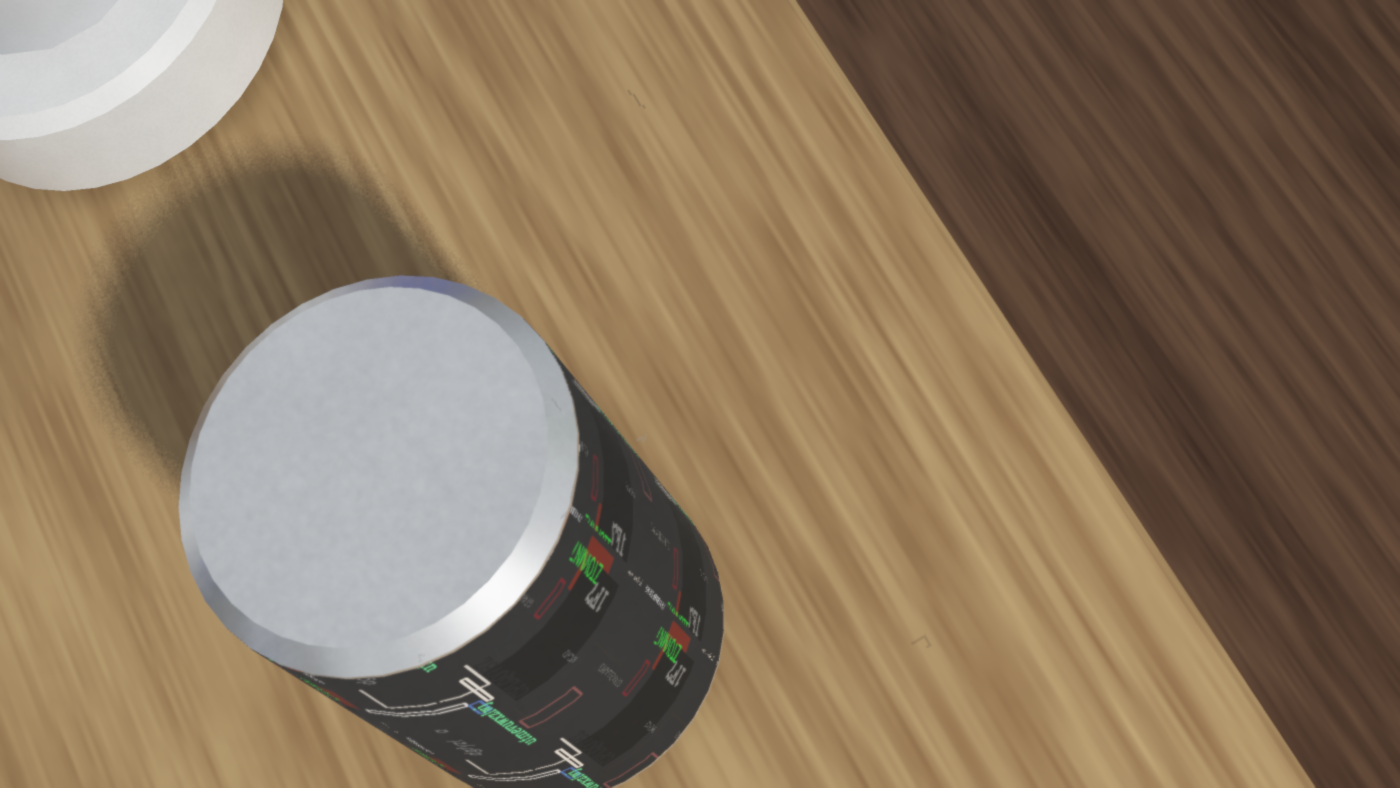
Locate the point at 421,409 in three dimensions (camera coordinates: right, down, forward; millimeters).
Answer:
(-48, 3, 410)

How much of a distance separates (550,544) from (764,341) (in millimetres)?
134

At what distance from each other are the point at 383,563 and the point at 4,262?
0.224 meters

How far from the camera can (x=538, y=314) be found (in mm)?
537

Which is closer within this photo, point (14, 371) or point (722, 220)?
point (722, 220)

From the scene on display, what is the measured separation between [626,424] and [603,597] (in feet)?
0.334

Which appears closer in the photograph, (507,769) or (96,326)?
(507,769)

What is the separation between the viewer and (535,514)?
397 mm

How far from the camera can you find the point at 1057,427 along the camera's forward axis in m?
0.496

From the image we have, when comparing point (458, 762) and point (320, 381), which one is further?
point (458, 762)

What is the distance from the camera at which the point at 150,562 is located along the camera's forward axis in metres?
0.540

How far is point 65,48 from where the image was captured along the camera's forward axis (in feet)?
1.823

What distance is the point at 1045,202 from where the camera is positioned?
3.970 feet

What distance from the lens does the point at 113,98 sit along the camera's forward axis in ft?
1.805

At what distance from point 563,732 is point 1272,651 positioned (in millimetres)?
712

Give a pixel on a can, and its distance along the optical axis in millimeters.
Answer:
(450, 539), 399 millimeters

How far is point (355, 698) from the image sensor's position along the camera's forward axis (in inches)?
16.32

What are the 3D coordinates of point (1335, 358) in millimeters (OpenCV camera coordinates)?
(305, -17, 1141)
